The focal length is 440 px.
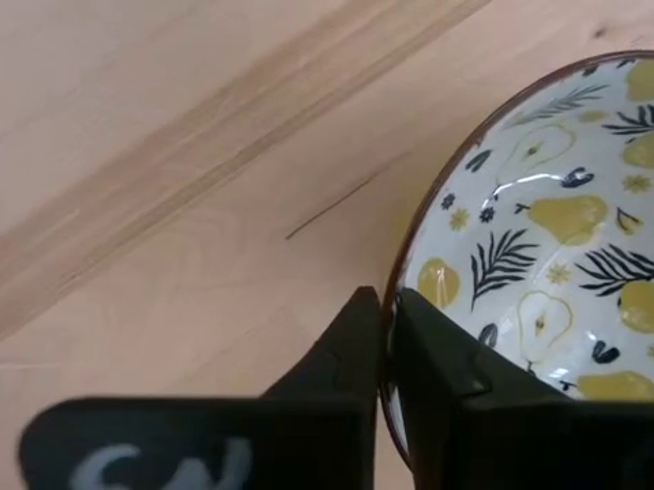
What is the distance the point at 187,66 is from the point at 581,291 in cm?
13.7

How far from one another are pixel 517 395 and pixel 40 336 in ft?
0.464

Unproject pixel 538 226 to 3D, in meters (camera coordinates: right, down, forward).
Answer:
(0.064, -0.006, 0.132)

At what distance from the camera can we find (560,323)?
13.8 centimetres

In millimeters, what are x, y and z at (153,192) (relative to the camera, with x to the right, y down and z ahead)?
(-52, -16, 133)

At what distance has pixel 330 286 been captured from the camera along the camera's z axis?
148mm

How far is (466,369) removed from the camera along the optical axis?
67 millimetres

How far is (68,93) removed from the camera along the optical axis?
0.123 meters

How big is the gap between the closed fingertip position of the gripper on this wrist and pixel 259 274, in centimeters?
5.0

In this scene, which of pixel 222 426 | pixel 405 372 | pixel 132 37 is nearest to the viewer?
pixel 222 426

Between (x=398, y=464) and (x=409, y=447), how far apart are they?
0.097m

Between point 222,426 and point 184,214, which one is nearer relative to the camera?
point 222,426

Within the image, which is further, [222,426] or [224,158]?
[224,158]

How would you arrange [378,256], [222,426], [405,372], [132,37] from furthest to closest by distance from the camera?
[378,256] → [132,37] → [405,372] → [222,426]

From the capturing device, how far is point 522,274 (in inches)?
5.39

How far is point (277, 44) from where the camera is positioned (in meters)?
0.127

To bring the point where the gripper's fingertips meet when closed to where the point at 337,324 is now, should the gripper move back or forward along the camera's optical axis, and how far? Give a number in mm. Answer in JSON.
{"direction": "back", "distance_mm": 24}

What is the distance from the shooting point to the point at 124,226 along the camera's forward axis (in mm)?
134

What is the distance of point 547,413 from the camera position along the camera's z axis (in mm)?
42

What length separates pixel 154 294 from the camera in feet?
0.463

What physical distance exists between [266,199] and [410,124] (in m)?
0.051

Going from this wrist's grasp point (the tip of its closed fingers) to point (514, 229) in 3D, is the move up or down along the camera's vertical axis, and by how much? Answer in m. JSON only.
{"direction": "up", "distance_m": 0.023}

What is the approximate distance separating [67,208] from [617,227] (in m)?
0.165

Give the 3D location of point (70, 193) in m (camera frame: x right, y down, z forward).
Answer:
(-0.075, -0.015, 0.130)

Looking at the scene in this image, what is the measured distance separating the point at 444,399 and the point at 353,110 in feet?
0.310

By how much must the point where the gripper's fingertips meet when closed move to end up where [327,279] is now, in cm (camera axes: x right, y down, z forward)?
(-1.3, -0.7, 3.8)

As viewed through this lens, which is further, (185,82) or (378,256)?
(378,256)
